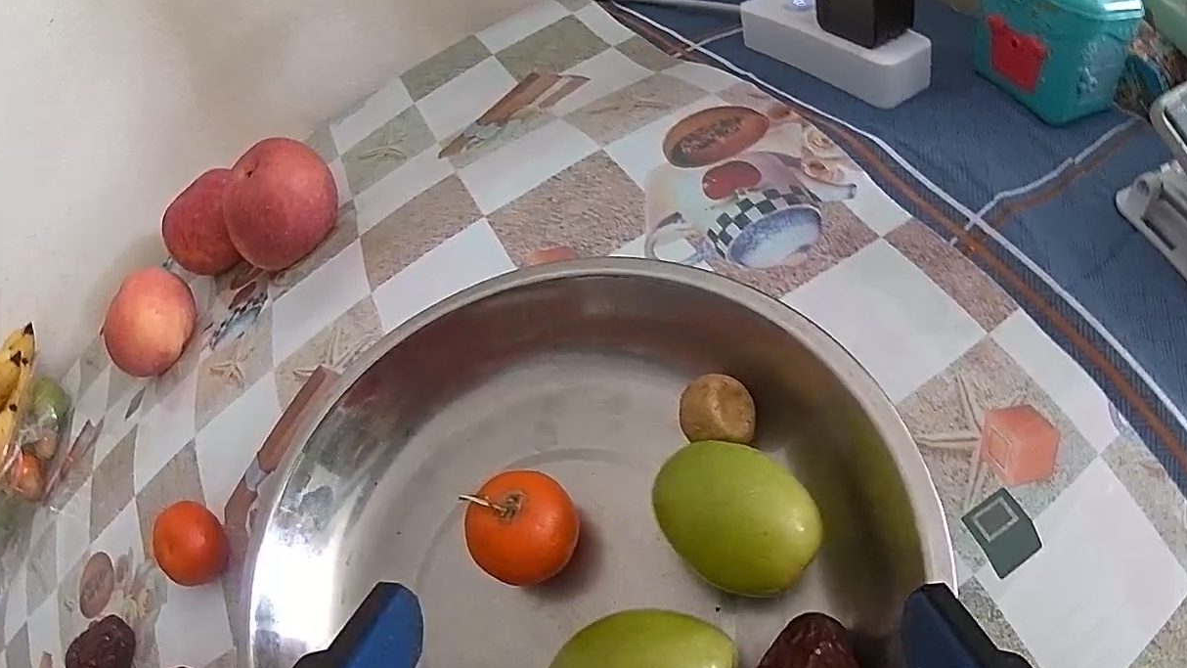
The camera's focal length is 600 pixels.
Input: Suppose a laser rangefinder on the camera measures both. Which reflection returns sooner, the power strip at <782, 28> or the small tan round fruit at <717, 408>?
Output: the small tan round fruit
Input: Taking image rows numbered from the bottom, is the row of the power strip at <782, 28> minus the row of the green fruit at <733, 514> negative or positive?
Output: positive
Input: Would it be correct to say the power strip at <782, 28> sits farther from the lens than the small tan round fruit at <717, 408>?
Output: yes
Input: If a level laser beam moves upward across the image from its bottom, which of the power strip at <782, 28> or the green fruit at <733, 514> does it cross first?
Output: the green fruit
